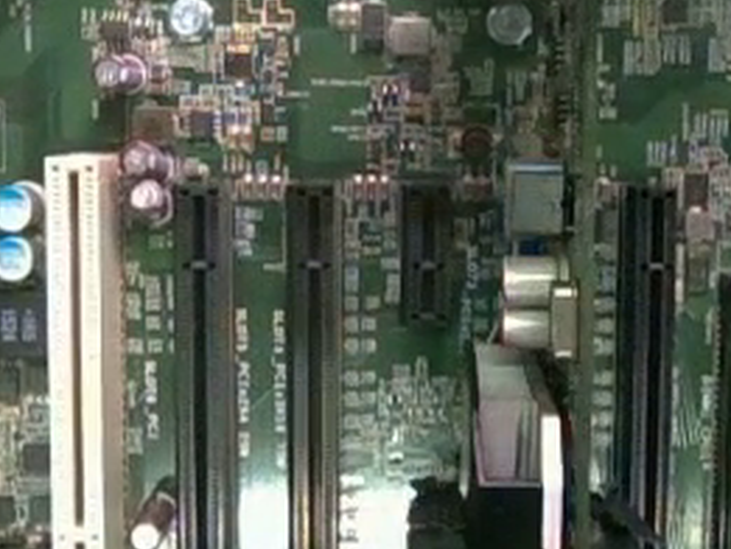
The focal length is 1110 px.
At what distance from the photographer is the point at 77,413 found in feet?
0.670

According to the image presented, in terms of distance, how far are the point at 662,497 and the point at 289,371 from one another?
0.074 metres

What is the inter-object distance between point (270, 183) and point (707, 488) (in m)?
0.101

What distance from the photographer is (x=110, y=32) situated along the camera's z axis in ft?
0.665

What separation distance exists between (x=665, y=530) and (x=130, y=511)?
10.0 centimetres

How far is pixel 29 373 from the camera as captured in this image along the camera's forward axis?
8.34 inches

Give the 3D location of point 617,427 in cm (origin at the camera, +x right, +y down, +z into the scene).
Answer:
(4.8, 2.9, 20.7)

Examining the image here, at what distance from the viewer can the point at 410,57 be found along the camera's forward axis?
0.660 ft

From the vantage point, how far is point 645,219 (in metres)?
0.200

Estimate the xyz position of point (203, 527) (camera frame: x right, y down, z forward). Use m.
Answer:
(-0.030, 0.047, 0.214)

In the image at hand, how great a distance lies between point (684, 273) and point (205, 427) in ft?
0.308

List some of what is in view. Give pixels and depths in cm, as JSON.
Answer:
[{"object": "green motherboard", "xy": [362, 63], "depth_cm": 20.2}, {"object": "gpu", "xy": [519, 513], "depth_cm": 13.2}]

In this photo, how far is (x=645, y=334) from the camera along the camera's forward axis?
204 mm

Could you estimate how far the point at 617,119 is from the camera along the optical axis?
0.660ft

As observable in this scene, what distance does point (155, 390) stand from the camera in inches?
8.31
